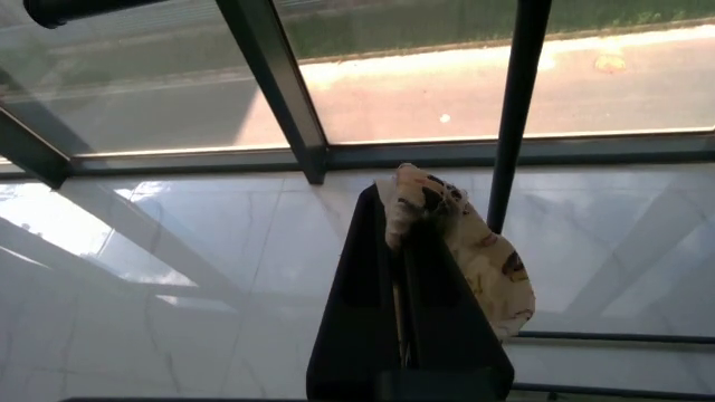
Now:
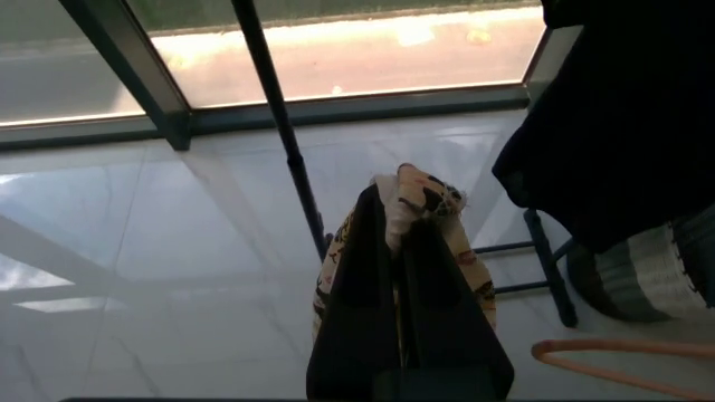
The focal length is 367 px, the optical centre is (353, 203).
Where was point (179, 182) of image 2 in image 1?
[312, 213]
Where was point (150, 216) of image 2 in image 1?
[284, 243]
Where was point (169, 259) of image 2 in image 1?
[298, 288]
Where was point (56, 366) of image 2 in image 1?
[196, 375]
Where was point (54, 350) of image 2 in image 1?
[195, 358]
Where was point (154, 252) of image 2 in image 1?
[286, 279]
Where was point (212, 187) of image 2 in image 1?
[342, 221]
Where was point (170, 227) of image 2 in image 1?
[301, 256]
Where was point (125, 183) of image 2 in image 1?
[264, 210]
